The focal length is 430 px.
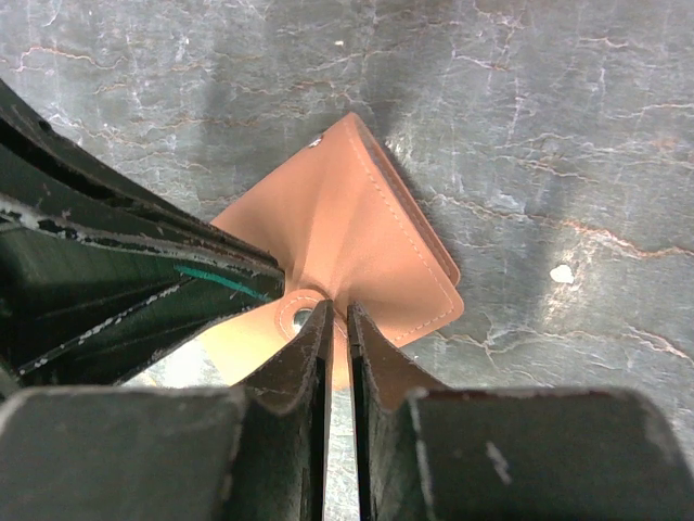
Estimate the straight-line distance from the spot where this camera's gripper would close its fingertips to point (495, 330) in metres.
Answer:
0.056

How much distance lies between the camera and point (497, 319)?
0.150 metres

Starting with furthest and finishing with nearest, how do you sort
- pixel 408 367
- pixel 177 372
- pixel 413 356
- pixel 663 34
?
pixel 177 372, pixel 413 356, pixel 663 34, pixel 408 367

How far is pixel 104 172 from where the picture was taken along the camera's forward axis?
11.8cm

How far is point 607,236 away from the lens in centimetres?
13.3

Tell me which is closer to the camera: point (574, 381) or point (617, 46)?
point (617, 46)

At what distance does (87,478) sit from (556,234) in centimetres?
14.2

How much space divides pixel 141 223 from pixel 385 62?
3.88 inches

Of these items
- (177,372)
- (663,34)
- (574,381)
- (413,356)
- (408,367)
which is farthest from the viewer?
(177,372)

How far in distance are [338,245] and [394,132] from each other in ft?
0.149

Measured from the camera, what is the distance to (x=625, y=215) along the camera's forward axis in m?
0.131

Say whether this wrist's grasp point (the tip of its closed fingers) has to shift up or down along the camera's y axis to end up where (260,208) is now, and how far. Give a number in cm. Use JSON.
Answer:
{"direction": "up", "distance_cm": 3.8}

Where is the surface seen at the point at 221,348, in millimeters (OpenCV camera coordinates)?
(-53, 38, 184)

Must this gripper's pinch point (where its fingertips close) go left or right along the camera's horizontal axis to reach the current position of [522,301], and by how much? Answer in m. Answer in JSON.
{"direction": "right", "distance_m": 0.063}

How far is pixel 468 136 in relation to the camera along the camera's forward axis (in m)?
0.144

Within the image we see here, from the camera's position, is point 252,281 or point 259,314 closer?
point 252,281

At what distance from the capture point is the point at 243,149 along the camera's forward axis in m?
0.177

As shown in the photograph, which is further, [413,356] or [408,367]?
[413,356]

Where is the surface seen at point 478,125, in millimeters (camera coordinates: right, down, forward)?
(45, -46, 142)

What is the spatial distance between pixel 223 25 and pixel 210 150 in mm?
50

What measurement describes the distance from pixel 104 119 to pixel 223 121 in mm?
70

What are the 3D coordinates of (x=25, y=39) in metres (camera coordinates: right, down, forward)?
(-0.162, -0.112, 0.213)

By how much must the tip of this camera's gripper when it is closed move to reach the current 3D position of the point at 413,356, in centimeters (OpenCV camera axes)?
(2.9, 1.9, 1.5)

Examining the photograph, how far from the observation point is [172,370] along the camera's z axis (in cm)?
21.6

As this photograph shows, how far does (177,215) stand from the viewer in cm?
12.9

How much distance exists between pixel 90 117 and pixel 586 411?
23.9cm

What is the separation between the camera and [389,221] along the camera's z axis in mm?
144
